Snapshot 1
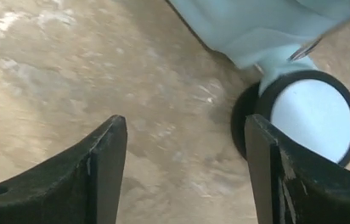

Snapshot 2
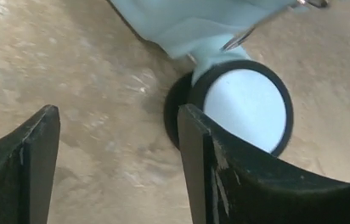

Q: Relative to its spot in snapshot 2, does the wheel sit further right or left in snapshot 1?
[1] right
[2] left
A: 1
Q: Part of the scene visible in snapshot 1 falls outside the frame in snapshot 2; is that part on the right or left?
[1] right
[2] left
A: 2
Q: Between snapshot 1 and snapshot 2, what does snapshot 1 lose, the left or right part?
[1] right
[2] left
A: 1
